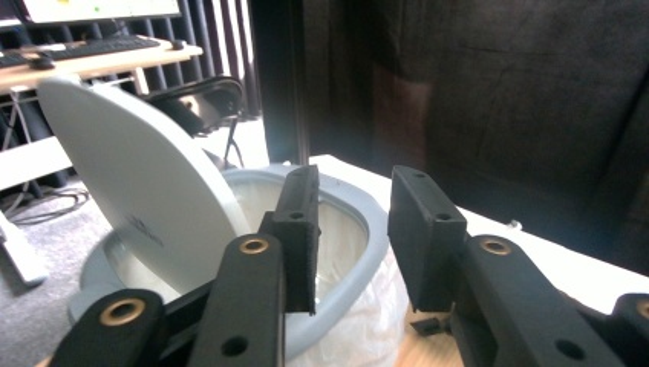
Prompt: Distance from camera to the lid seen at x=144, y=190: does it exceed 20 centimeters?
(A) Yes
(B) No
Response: B

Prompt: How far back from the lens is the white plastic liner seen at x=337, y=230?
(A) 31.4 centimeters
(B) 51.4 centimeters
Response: A

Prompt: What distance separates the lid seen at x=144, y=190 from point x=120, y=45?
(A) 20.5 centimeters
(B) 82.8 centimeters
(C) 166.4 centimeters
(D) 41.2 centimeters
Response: C

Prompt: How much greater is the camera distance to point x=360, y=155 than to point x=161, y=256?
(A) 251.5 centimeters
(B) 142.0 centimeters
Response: B

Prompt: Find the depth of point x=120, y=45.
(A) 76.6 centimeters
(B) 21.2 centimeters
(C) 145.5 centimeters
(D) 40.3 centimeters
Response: C

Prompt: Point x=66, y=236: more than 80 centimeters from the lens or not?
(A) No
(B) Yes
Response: B

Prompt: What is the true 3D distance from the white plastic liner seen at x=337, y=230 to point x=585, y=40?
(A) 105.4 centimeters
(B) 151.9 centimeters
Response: A

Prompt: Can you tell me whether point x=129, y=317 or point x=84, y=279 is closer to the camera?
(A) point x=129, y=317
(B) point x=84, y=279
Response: A

